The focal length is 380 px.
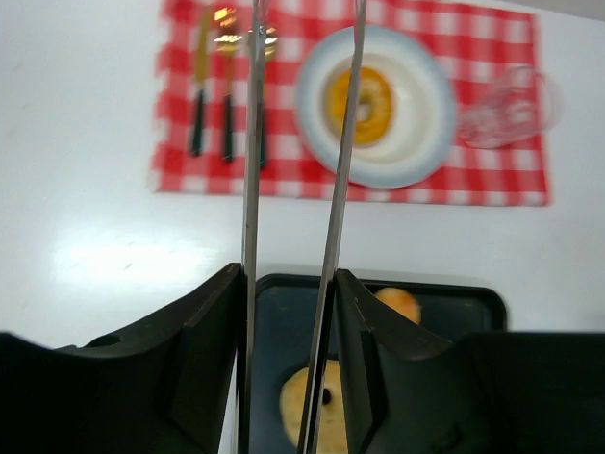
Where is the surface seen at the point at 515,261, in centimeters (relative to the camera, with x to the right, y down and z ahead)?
(29.5, 4.7, 52.0)

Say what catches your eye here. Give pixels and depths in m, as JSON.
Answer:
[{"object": "plate", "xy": [428, 141], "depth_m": 0.477}]

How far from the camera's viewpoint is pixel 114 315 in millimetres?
412

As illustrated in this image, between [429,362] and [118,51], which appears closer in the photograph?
[429,362]

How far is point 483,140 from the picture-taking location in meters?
0.513

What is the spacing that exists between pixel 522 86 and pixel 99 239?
59.7 cm

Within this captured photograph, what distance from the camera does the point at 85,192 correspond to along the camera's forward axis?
1.379 feet

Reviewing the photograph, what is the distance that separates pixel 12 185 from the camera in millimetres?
406

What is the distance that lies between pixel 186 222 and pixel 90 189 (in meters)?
0.111

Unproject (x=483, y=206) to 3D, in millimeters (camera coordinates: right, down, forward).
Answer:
(250, -28, 519)

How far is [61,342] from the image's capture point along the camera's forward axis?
399mm

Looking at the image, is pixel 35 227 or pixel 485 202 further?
pixel 485 202

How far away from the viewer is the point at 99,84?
1.426 ft

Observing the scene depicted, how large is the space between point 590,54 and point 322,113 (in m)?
0.459

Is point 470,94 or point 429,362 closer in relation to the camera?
point 429,362

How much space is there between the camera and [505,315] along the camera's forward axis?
485 mm

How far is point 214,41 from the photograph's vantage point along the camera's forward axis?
0.456 m

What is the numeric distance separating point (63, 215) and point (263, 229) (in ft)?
0.724
